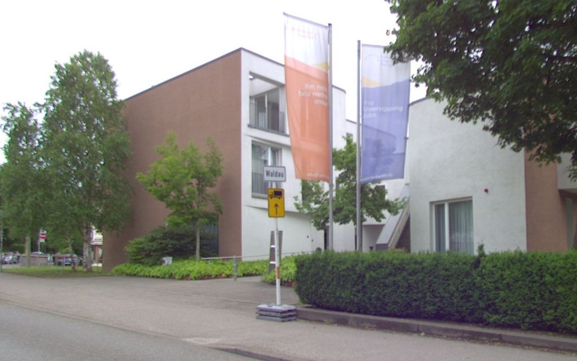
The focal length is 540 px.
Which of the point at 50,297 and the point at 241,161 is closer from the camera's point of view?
the point at 50,297

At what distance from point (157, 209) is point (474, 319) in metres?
23.0

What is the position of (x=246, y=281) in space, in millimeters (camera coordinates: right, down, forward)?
(-1485, 3494, 18934)

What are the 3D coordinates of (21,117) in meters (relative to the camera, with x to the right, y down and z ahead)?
(-13.10, -2.92, 28.02)

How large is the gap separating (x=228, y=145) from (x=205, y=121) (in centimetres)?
227

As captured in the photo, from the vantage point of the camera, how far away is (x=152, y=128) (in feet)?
101

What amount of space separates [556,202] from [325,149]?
10.8 m

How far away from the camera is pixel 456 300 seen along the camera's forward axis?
28.8ft

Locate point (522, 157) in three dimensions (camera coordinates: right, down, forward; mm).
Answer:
(7840, -748, 17611)

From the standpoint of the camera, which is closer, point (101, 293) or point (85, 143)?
point (101, 293)

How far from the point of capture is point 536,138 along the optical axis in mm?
14362

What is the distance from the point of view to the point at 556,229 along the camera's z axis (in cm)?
1890

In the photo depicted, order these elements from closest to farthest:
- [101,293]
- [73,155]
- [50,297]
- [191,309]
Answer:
[191,309] → [50,297] → [101,293] → [73,155]

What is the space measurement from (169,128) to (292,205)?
7791mm

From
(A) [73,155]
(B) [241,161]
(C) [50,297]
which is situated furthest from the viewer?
(A) [73,155]

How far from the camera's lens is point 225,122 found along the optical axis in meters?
25.7

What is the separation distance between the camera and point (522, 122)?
48.1 feet

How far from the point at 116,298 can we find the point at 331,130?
818cm

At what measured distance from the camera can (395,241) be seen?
2506cm

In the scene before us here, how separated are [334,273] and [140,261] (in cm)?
1725

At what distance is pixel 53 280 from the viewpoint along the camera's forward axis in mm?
24020

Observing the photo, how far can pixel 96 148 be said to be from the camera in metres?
27.0

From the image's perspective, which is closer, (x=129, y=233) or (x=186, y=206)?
(x=186, y=206)
